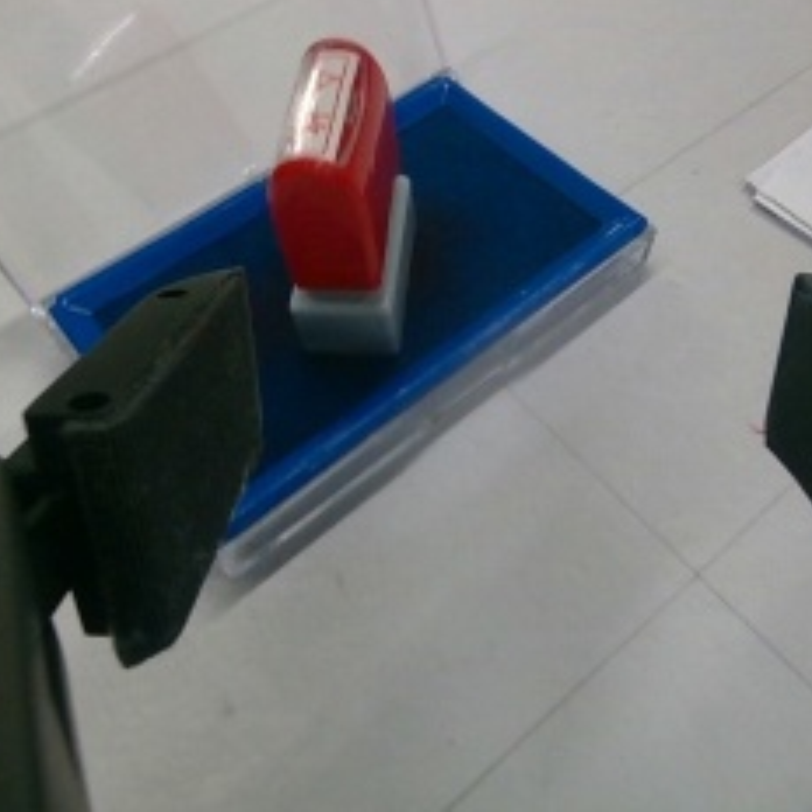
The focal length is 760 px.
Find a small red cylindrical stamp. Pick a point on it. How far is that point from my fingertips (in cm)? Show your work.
Where the fingertips would meet: at (499, 359), depth ≈ 10.8 cm
Small red cylindrical stamp: at (334, 173), depth ≈ 13.8 cm
Ahead = object depth - fingertip depth = 13.8 - 10.8 = 3.0 cm
Right of the fingertips ≈ -2.9 cm
Down from the fingertips ≈ -3.5 cm
Total distance = √(ahead² + right² + down²) = √(3.0² + (-2.9)² + (-3.5)²) = 5.4 cm
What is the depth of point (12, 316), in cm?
20.7
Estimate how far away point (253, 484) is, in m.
0.164
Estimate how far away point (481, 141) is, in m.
0.219
